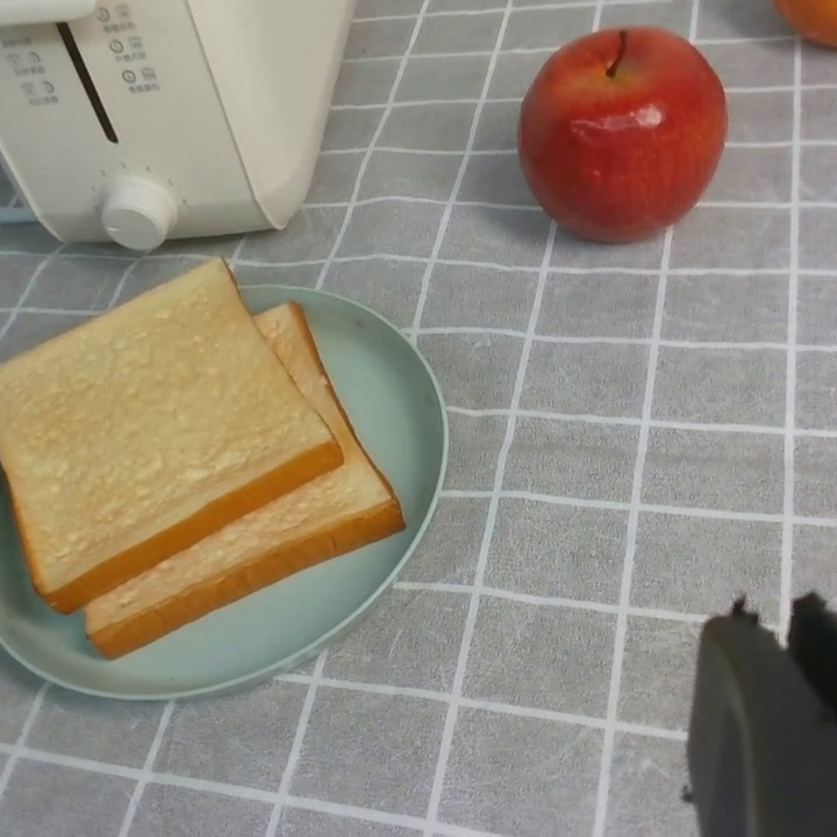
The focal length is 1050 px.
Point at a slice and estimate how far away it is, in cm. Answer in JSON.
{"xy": [157, 428], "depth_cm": 38.7}
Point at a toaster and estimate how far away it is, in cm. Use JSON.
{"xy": [147, 100], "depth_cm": 42.2}
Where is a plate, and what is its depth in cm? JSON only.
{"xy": [256, 637], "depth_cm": 36.4}
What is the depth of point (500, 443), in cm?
39.4
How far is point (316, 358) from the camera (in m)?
0.419
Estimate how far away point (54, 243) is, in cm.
52.9
